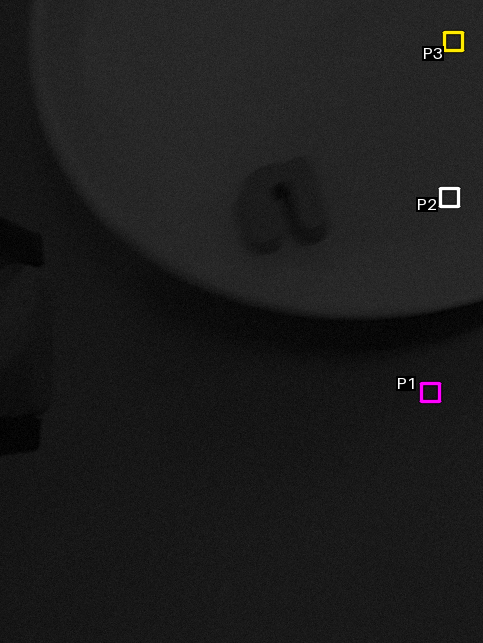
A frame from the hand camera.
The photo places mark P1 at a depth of 0.204 m.
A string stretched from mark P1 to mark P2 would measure 0.057 m.
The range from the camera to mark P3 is 0.233 m.
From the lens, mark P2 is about 0.217 m away.
